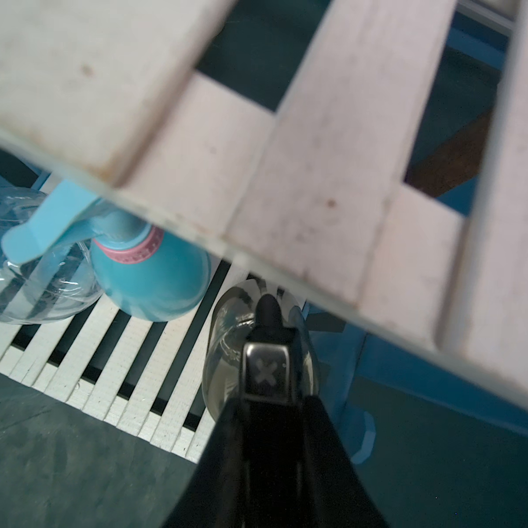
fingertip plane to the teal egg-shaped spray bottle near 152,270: 3.2 inches.
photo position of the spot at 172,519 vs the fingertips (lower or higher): Lower.
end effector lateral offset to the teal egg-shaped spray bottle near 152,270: Left 2.5 inches.
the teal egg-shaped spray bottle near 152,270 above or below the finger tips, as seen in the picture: Above.
